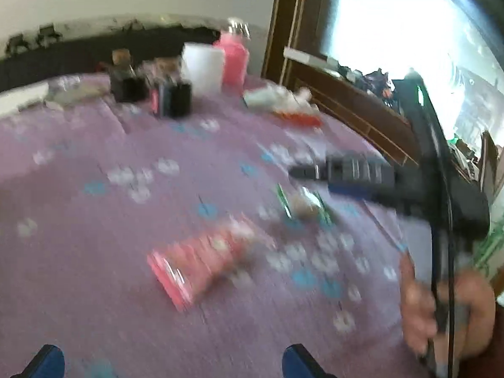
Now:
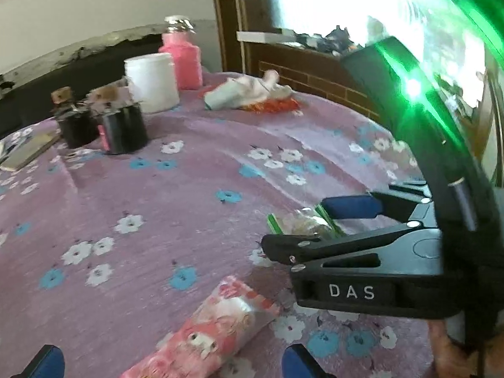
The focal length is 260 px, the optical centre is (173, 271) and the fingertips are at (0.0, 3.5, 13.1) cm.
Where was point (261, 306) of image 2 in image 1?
[263, 238]
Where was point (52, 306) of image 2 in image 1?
[94, 208]
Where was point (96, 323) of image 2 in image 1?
[133, 225]
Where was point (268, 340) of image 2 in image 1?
[264, 265]
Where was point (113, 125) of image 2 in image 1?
[165, 94]
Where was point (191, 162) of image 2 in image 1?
[223, 139]
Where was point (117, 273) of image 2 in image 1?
[154, 196]
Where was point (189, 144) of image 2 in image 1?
[223, 125]
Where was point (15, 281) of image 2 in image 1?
[58, 186]
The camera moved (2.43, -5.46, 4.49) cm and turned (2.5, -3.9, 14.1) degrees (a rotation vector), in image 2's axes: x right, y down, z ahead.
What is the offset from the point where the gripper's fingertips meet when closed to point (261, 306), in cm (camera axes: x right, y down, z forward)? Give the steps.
Same point in image 1: (263, 238)
Lens distortion: small
Corrected for the turn = (263, 238) rotated by (-2.5, 3.9, -14.1) degrees = (273, 225)
Parallax in y = 225 - 306 = -81 px
Pixels from centre = 225 - 271 = -46 px
Depth = (focal length * move down - pixels from centre * move ahead) / parallax = (260 * (-5.46) - (-46) * 4.49) / (-81) = (-1419.6 - (-206.54)) / (-81) = -1213.06 / (-81) = 15.0 cm
Right of the camera ~ 5.3 cm
Down from the camera ~ 2.1 cm
Offset = (right, down, depth) - fingertips = (5.3, 2.1, 15.0) - (0.0, 3.5, 13.1) = (5.3, -1.4, 1.9) cm
If I closed now, would that point be between the fingertips? no
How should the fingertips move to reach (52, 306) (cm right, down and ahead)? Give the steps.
Same point in image 1: (94, 208)
Lens distortion: too large to triangulate
Depth ~ 17.3 cm
Right of the camera ~ -8.7 cm
Down from the camera ~ 2.6 cm
Offset = (right, down, depth) - fingertips = (-8.7, 2.6, 17.3) - (0.0, 3.5, 13.1) = (-8.7, -0.9, 4.2) cm
If I closed now, would that point be between the fingertips? no
